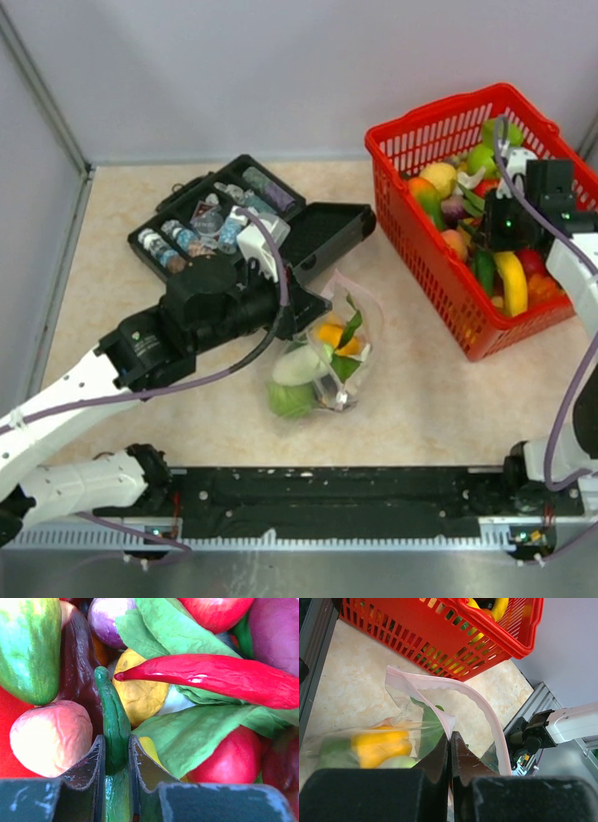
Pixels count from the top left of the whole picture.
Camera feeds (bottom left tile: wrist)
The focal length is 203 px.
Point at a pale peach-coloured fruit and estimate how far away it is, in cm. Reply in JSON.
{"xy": [50, 738], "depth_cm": 13.8}
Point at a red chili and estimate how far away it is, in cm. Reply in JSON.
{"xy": [216, 677], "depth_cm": 14.6}
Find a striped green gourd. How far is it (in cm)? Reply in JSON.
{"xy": [20, 644], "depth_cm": 13.9}
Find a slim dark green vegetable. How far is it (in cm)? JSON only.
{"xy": [113, 710], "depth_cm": 13.8}
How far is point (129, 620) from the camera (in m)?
0.159
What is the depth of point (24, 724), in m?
0.140
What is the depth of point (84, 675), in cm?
18.5
